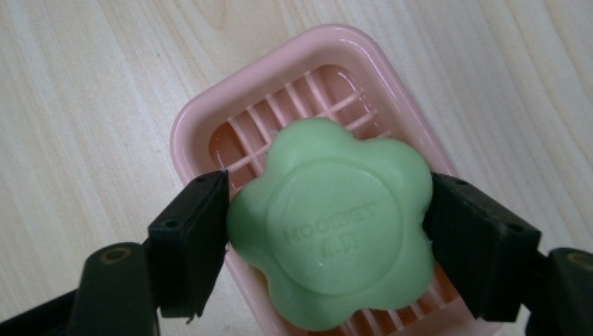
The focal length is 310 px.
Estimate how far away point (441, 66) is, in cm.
13.4
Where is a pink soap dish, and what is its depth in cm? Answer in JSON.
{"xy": [326, 77], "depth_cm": 12.0}
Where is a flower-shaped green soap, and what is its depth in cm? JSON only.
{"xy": [326, 217], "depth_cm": 8.7}
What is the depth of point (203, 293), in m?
0.075
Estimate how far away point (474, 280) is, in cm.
7.0
